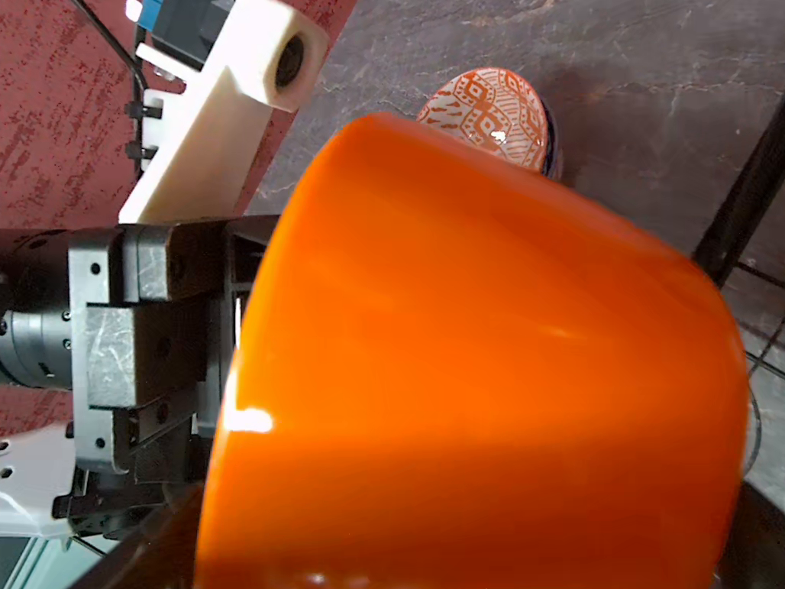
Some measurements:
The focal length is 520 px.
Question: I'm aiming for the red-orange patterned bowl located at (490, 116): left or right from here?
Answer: right

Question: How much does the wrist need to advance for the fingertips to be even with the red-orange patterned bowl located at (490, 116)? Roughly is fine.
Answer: 320 mm

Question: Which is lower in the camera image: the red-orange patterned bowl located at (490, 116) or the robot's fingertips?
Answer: the robot's fingertips

